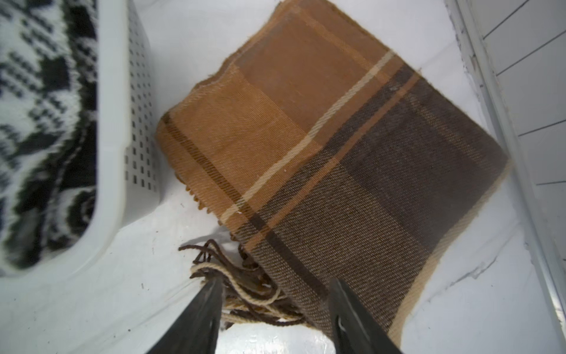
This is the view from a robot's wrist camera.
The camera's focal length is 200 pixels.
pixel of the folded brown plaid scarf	x=336, y=138
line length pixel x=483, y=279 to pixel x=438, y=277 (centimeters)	4
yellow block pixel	no yellow block in this image
